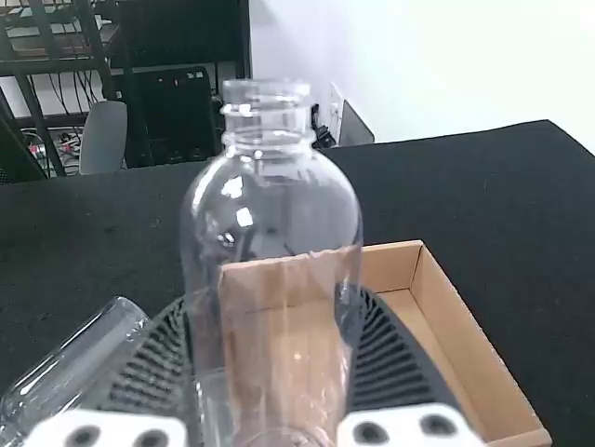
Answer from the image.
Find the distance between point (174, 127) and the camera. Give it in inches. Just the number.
63.4
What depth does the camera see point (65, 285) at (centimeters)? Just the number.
34.3
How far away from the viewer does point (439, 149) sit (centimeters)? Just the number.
47.3
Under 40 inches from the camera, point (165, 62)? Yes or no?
no
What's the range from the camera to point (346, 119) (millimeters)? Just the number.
1300
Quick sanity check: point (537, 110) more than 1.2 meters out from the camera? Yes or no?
no
